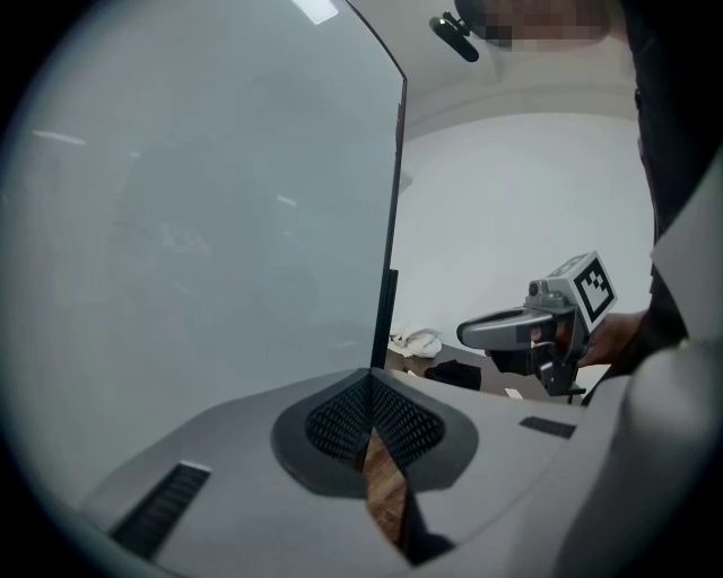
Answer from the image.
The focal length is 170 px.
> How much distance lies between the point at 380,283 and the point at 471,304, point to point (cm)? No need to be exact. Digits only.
95
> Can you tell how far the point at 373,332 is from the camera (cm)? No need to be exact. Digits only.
31
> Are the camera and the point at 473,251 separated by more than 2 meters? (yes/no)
no
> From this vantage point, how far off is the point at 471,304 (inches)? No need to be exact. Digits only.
39
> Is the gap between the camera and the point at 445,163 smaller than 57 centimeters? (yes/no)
no
